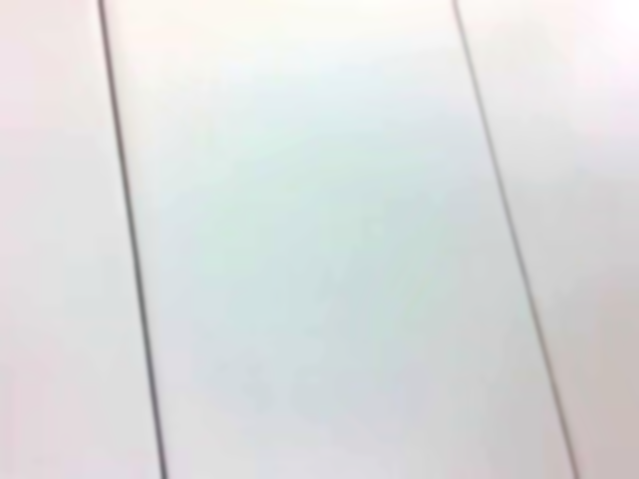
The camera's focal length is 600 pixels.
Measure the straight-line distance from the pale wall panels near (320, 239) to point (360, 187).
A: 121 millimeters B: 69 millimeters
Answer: B
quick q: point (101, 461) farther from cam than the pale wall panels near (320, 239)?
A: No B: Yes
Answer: A
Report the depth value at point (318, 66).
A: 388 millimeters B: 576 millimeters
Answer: B
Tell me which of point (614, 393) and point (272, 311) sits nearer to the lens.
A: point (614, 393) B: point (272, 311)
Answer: B
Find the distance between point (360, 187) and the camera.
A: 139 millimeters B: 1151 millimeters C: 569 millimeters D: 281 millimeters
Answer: C
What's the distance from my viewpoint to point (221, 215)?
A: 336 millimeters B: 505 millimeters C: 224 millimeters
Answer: B
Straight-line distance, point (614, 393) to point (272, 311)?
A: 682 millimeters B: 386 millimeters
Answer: B
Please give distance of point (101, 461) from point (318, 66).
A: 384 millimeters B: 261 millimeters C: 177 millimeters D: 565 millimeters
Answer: A
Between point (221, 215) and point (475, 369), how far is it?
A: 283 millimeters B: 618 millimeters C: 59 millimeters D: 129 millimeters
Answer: A
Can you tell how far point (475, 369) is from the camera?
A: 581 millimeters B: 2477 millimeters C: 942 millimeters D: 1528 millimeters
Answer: A
